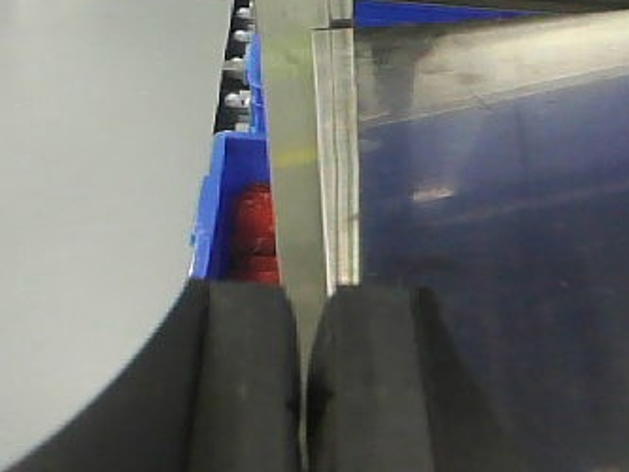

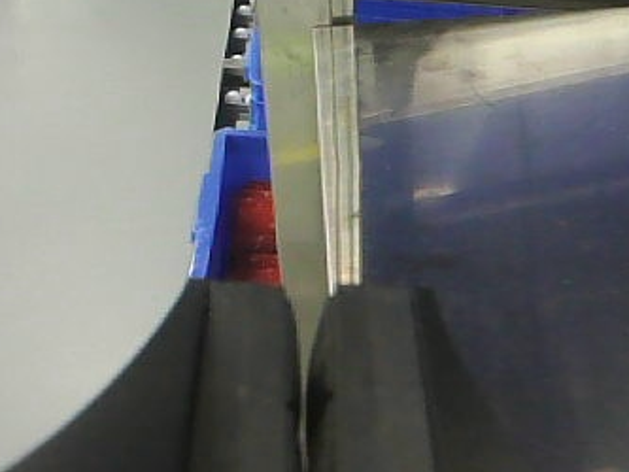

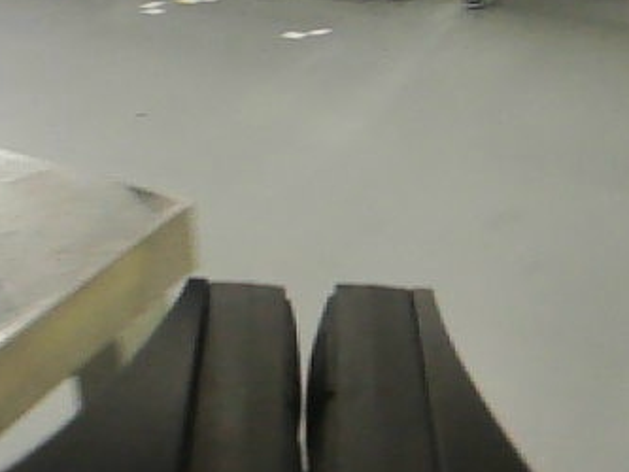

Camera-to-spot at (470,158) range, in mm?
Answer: 2018
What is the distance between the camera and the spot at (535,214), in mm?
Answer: 1822
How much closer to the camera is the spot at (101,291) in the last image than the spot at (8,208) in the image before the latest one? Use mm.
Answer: 1574
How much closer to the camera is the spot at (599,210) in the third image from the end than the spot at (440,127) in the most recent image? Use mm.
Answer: 1749
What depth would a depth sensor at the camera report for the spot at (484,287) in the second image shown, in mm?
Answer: 341
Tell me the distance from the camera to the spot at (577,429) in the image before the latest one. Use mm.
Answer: 281
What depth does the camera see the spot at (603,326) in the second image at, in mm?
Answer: 323
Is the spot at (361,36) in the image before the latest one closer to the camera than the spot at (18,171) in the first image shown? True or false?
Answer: True
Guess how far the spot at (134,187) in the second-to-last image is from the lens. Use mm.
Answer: 2077
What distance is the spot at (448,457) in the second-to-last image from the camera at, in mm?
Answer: 85
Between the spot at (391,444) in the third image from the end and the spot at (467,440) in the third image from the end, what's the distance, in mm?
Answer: 7
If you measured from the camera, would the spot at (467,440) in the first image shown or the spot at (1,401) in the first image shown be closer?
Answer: spot at (467,440) in the first image shown
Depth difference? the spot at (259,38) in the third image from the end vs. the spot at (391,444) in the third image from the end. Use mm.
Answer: 492
